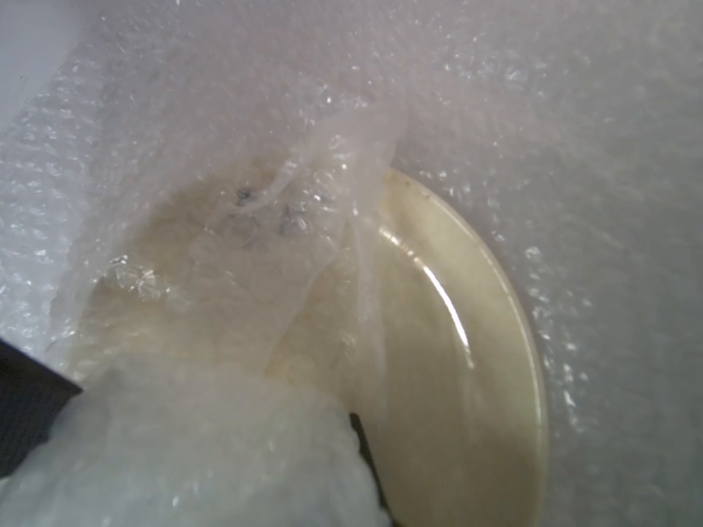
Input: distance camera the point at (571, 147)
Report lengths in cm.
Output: 12.1 cm
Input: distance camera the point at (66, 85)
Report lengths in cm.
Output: 15.8 cm
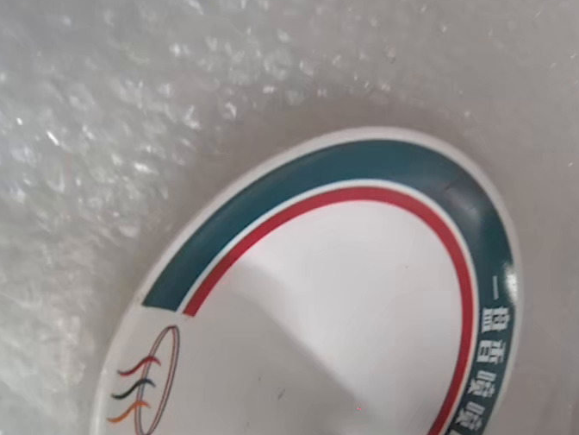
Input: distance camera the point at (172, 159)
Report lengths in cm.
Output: 17.4 cm
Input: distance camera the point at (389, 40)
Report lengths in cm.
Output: 19.9 cm
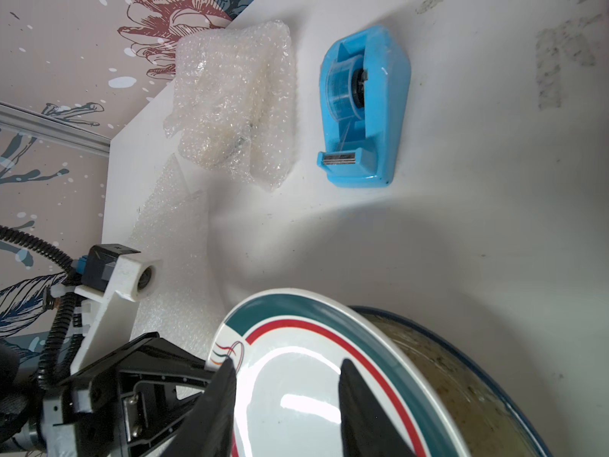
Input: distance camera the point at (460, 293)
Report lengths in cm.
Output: 16.8 cm
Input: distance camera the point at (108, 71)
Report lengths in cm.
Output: 47.1 cm
